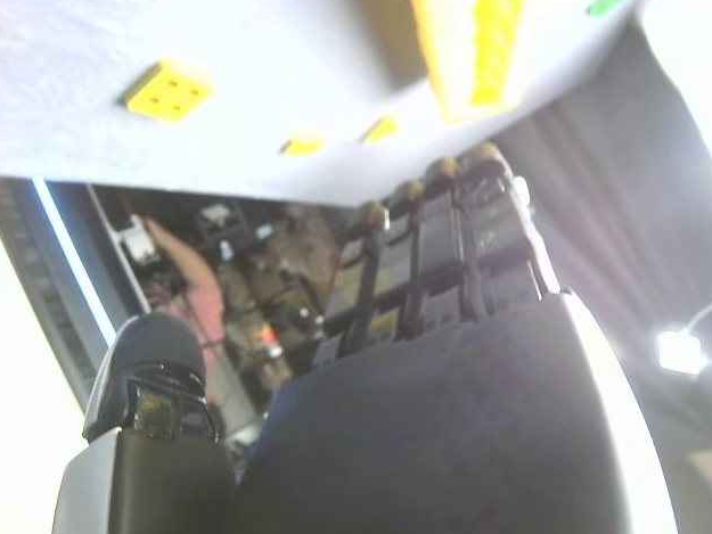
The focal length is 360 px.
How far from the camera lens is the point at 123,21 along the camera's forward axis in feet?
0.604

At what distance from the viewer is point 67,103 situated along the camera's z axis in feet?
0.705

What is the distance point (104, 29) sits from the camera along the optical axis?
18.3 centimetres

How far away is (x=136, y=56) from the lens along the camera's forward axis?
0.680 ft
